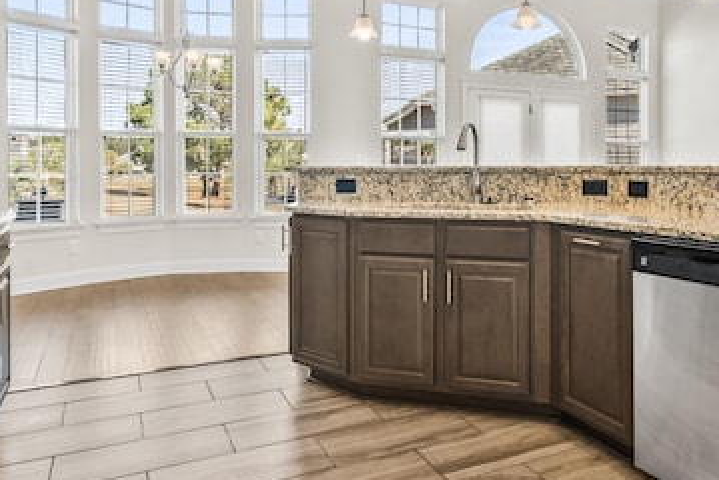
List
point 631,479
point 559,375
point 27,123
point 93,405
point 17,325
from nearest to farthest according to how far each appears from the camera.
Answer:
point 631,479 < point 559,375 < point 93,405 < point 17,325 < point 27,123

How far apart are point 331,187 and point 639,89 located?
6.29 meters

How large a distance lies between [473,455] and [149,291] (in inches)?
165

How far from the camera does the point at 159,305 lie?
18.0ft

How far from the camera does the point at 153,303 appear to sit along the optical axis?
18.3 feet

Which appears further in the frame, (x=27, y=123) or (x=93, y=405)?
(x=27, y=123)

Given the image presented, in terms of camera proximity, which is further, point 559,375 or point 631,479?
point 559,375

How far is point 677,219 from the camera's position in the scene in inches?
101

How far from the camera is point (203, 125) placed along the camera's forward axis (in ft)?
22.6

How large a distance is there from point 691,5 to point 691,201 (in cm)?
644

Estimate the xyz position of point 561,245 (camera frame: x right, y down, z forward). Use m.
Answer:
(0.84, 0.02, 2.64)

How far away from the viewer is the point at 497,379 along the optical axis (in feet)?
9.48

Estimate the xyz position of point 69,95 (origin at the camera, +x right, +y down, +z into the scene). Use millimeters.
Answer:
(-2578, -1339, 6349)

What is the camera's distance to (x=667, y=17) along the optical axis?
8.11m

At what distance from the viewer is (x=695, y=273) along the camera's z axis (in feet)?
6.45

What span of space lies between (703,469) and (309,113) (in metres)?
5.50

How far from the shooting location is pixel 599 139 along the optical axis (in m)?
8.17

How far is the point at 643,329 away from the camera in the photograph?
220cm

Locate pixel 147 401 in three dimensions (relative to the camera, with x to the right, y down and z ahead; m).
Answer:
(-0.97, 0.75, 3.39)

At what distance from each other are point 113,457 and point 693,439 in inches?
84.1

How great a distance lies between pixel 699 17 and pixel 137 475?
7967 millimetres

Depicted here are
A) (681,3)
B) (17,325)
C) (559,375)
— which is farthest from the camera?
(681,3)

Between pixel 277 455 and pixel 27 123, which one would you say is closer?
pixel 277 455
